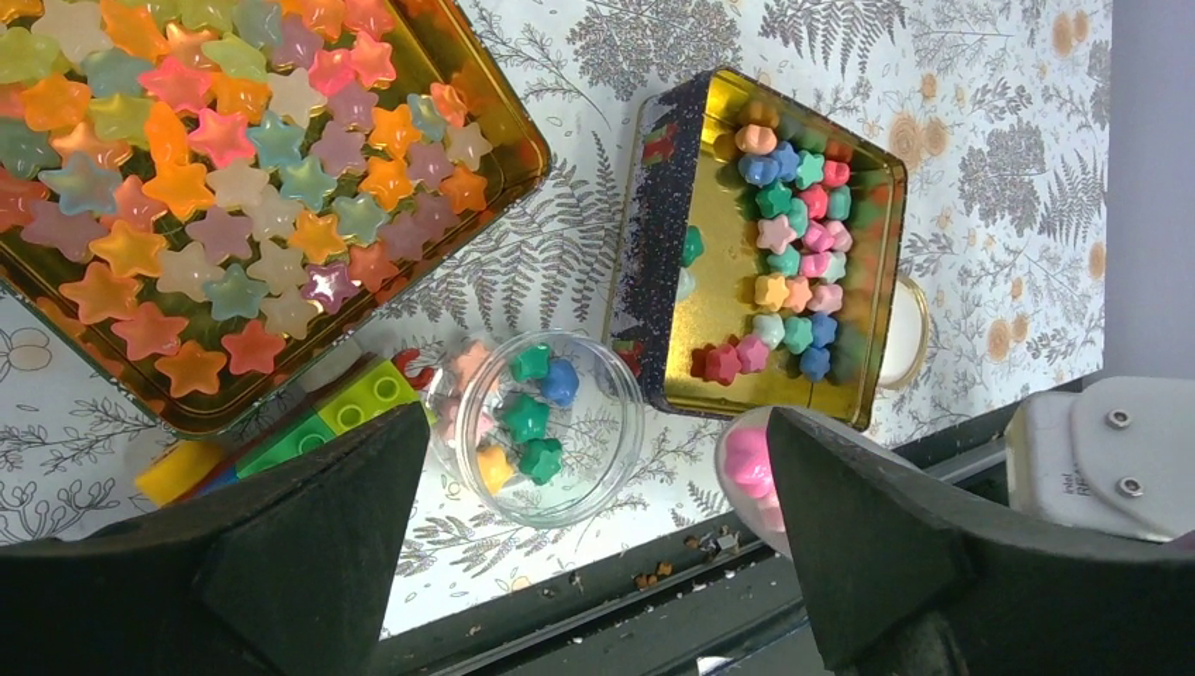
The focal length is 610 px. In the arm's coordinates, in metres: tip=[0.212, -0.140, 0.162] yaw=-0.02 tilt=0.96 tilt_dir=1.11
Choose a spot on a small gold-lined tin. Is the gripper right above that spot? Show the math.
Small gold-lined tin: at (651, 240)
Going straight down, the gripper lands at: (428, 373)
Offset right in the image ≈ 0.107 m
Offset up in the image ≈ 0.064 m
Image right, in the arm's axes = (cos(yaw), sin(yaw)) = (cos(-0.02), sin(-0.02)) = (1.000, -0.020)
Image up, in the arm's axes = (-sin(yaw), cos(yaw)) = (0.020, 1.000)
Move = offset right × image right + offset up × image up = 0.107 × (1.000, -0.020) + 0.064 × (0.020, 1.000) = (0.108, 0.062) m
New position = tip + move = (0.212, -0.140) + (0.108, 0.062) = (0.320, -0.078) m
Distance to move = √(0.108² + 0.062²) = 0.125 m
Lined up (within 0.02 m)? 0.125 ≥ 0.02, so no
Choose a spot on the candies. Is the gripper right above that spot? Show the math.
Candies: at (789, 240)
Going straight down, the gripper lands at: (428, 373)
Offset right in the image ≈ 0.217 m
Offset up in the image ≈ 0.073 m
Image right, in the arm's axes = (cos(yaw), sin(yaw)) = (cos(-0.02), sin(-0.02)) = (1.000, -0.020)
Image up, in the arm's axes = (-sin(yaw), cos(yaw)) = (0.020, 1.000)
Move = offset right × image right + offset up × image up = 0.217 × (1.000, -0.020) + 0.073 × (0.020, 1.000) = (0.218, 0.069) m
New position = tip + move = (0.212, -0.140) + (0.218, 0.069) = (0.430, -0.071) m
Distance to move = √(0.218² + 0.069²) = 0.229 m
Lined up (within 0.02 m)? 0.229 ≥ 0.02, so no
